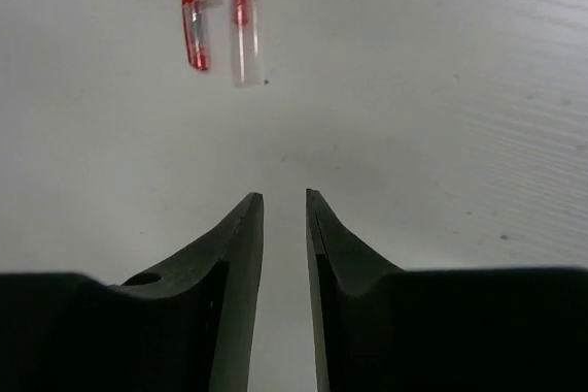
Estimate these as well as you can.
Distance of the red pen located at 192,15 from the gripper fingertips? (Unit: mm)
127 mm
